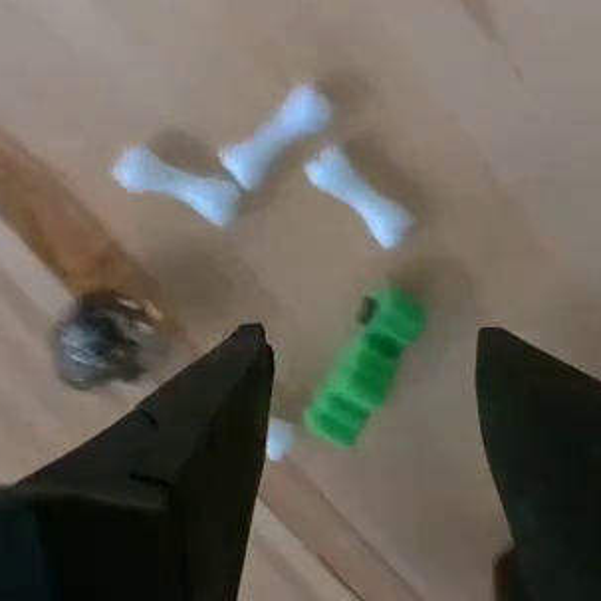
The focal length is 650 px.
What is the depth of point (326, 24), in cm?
13.3
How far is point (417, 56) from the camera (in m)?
0.135
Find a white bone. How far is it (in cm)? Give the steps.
Location: (143, 173)
Opposite edges: (118, 162), (234, 209)
Size in pixels = √((234 - 118)² + (209 - 162)²) = 125 px
Real size ≈ 2.6 cm
Distance = focal length · real size / size in pixels = 650 · 2.6 / 125 = 13.5 cm
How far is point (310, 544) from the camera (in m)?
0.156
